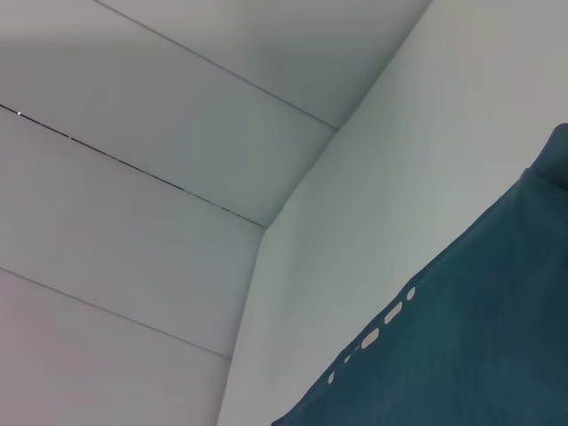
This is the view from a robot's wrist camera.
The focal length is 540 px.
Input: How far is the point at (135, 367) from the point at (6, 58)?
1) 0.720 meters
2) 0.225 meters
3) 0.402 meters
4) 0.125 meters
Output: 1)
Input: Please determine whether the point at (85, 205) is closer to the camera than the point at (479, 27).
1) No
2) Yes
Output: 1)
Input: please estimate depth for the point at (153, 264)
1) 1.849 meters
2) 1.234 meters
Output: 2)
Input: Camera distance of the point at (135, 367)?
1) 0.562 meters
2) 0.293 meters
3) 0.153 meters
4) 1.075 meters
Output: 4)
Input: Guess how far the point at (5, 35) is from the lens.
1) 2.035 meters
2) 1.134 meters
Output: 2)
